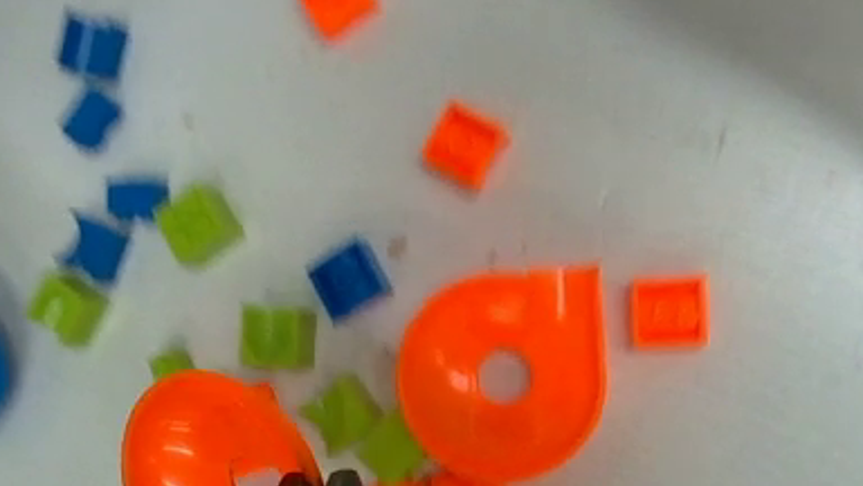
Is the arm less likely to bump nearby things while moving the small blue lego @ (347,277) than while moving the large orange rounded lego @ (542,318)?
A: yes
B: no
A

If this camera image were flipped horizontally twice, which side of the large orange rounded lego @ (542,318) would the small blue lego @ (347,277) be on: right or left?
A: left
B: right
A

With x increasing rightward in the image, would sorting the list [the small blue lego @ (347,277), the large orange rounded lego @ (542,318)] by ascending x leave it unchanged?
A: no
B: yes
B

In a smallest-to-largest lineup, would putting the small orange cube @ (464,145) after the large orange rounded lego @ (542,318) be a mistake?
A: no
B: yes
B

